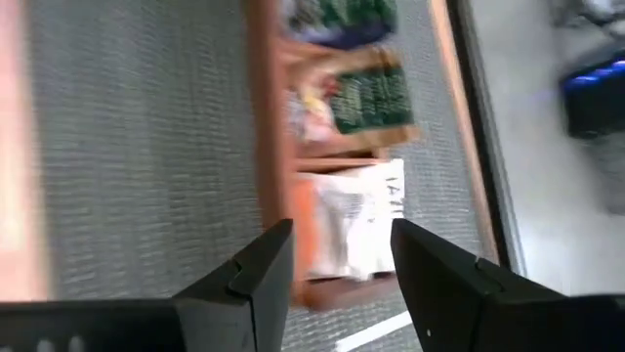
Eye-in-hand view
Input: If you crop this photo a little at a time from the top edge, which of the white-and-orange sachet at (356, 220) or the dark green sachet at (376, 93) gets cut off first?
[A] the white-and-orange sachet
[B] the dark green sachet
Output: B
Input: If a printer prints this photo starting from its top edge, which of the dark green sachet at (376, 93) or the white-and-orange sachet at (356, 220) gets printed first?
[A] the dark green sachet
[B] the white-and-orange sachet
Output: A
